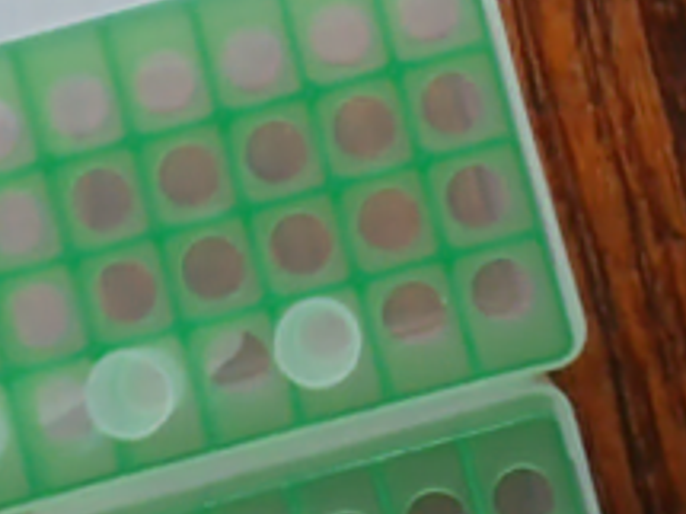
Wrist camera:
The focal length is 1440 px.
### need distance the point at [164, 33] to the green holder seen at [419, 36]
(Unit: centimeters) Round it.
around 5 cm

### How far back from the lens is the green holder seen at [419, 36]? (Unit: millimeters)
around 259 mm

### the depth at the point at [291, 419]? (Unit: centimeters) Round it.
around 26 cm

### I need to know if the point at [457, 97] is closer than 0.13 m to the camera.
no

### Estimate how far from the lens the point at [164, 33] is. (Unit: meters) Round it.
around 0.26 m

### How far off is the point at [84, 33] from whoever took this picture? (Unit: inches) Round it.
around 10 in

